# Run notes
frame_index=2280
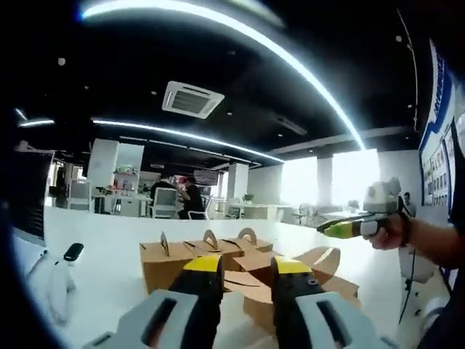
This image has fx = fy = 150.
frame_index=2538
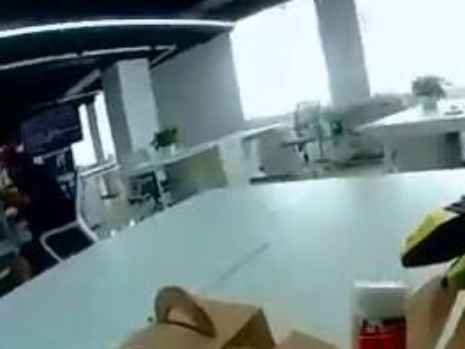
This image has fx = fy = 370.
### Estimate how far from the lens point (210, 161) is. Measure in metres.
4.35 metres

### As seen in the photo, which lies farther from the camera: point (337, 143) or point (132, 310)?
point (337, 143)

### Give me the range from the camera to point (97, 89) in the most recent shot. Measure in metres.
6.19 metres

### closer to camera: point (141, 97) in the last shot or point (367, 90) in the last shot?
point (367, 90) in the last shot

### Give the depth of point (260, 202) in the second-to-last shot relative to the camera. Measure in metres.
6.08 metres

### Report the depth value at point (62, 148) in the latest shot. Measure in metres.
2.92 metres

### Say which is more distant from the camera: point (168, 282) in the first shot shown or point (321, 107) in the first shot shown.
point (321, 107) in the first shot shown

